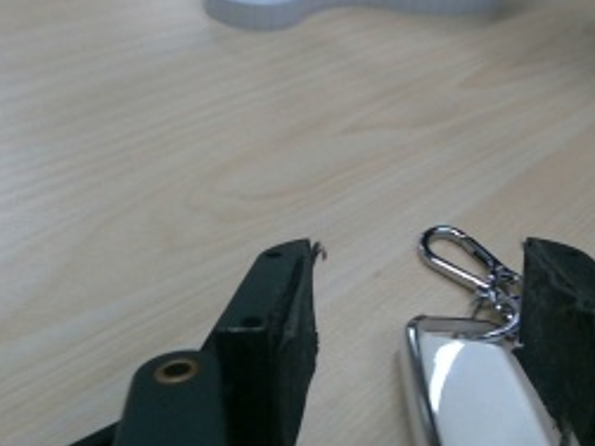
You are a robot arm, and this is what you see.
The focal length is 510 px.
Estimate the camera's range to the fob at x=487, y=423. Answer in cm. 13.2
camera to the spot at x=323, y=278 distance pls
Answer in cm. 18.4
Is the spot at x=273, y=84 farther from the camera than the clip at x=458, y=257, or is it the other way around? spot at x=273, y=84
From the camera's point of view, is the spot at x=207, y=1 or the spot at x=567, y=176 farther away? spot at x=207, y=1
